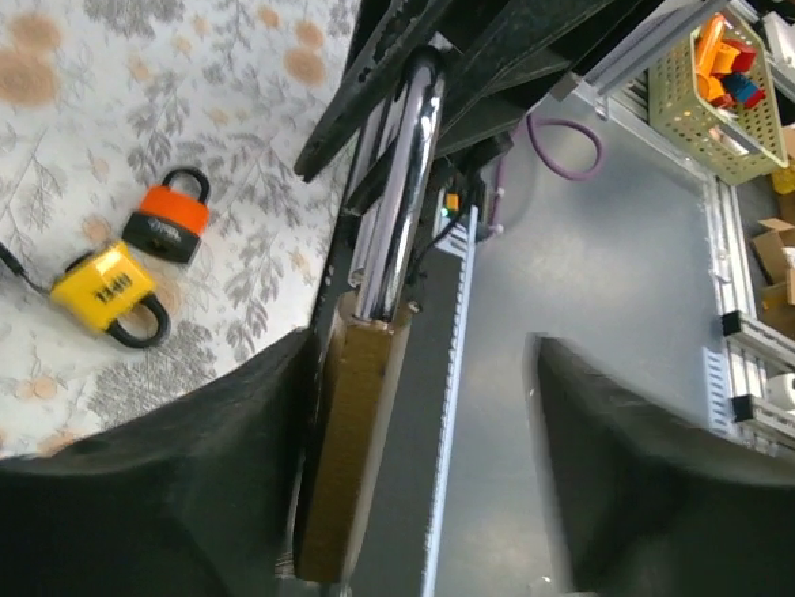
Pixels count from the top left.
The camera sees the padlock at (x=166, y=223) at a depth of 376 mm.
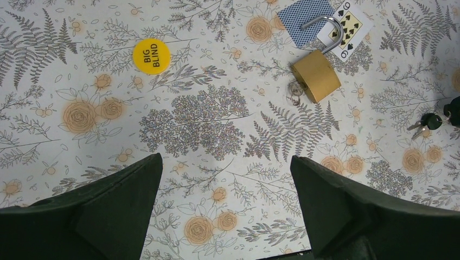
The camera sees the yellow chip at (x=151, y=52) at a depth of 318 mm.
